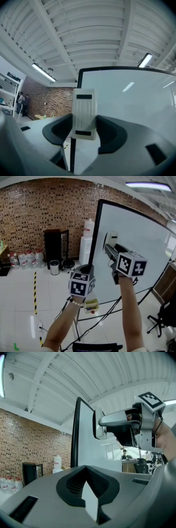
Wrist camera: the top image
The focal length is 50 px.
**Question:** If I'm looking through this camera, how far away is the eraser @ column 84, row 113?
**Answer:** About 0.10 m

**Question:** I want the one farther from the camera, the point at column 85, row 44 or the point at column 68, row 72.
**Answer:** The point at column 68, row 72

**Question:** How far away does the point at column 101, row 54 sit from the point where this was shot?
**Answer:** About 1.34 m

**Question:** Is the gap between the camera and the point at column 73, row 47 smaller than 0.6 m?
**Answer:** No

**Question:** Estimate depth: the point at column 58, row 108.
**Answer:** About 2.29 m

